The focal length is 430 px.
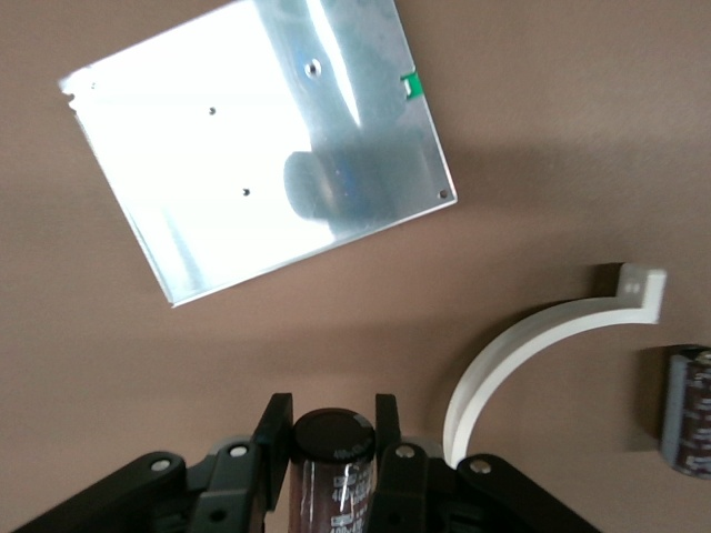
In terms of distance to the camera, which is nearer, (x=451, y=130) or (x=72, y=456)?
(x=451, y=130)

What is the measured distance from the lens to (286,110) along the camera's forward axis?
6.52 inches

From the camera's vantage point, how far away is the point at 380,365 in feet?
0.763

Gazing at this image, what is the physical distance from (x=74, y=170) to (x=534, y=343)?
0.780ft

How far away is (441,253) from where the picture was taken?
218mm

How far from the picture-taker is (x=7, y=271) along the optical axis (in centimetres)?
22.2

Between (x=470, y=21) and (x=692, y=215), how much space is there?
0.145 m

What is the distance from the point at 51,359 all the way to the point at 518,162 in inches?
10.47

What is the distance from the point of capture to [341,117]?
166mm

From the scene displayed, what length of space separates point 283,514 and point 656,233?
26.0 centimetres

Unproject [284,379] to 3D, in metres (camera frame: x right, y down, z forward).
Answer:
(-0.040, 0.059, 0.235)

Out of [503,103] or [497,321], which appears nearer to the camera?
[503,103]

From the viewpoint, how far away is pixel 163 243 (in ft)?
0.584

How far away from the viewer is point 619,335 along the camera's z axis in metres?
0.228

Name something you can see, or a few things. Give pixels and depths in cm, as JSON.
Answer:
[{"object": "dark cylindrical electrolytic capacitor", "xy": [333, 472], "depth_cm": 13.0}]

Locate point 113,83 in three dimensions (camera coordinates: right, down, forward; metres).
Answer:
(-0.094, -0.072, 0.163)

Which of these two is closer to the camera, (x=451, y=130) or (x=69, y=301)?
(x=451, y=130)

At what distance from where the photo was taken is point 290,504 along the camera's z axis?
14.5 cm
